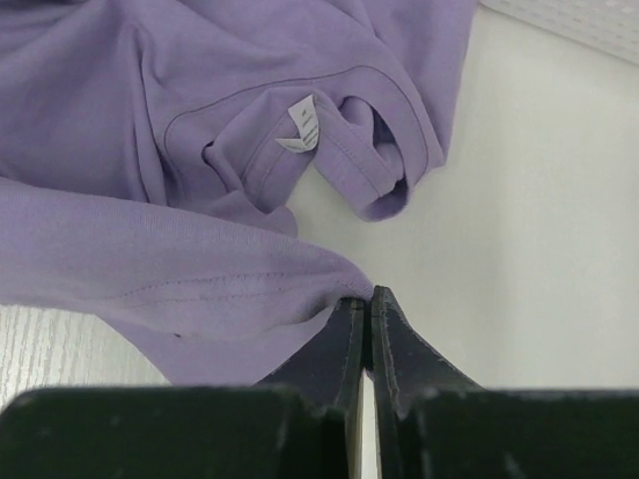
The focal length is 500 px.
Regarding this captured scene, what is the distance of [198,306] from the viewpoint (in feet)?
0.59

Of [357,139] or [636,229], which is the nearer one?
[357,139]

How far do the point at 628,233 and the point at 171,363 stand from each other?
280 millimetres

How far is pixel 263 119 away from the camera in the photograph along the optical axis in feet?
0.84

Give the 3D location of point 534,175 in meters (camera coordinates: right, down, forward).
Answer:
(0.132, -0.040, 0.295)

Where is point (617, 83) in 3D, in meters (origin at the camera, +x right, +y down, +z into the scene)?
(0.200, -0.105, 0.316)

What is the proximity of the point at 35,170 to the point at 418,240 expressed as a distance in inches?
7.41

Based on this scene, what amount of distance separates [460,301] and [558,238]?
0.255 ft

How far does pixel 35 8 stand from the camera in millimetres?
237

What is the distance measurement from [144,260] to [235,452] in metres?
0.15

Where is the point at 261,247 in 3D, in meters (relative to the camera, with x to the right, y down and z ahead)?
(-0.018, 0.002, 0.165)

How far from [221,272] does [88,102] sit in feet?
0.42

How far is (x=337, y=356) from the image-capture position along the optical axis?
0.09 m

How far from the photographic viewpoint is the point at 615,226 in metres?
0.30

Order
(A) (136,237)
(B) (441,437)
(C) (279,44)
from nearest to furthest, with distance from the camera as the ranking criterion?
(B) (441,437) < (A) (136,237) < (C) (279,44)

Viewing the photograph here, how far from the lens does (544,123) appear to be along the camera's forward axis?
30.1 cm

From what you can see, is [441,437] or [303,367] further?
[303,367]

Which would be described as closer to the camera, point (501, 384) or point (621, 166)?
point (501, 384)

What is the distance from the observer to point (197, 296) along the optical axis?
0.18 meters

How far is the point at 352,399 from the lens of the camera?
0.07 m

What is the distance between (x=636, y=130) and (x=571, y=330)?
0.14 m

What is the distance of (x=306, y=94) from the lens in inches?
9.94

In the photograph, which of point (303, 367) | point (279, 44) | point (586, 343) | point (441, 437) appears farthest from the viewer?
point (586, 343)
